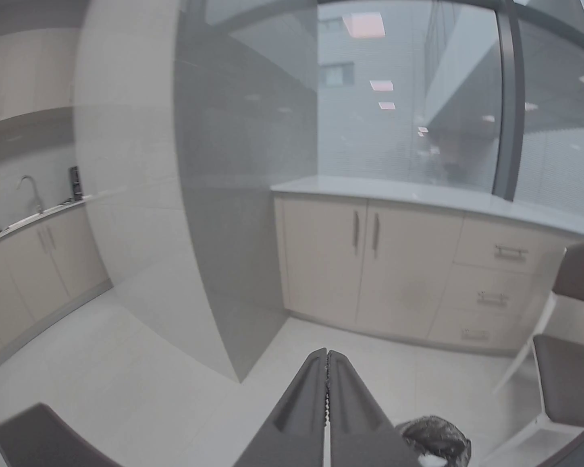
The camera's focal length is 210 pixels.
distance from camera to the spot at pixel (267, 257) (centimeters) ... 95.6
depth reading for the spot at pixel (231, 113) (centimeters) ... 62.6
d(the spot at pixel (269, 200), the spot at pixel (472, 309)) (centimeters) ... 103.6
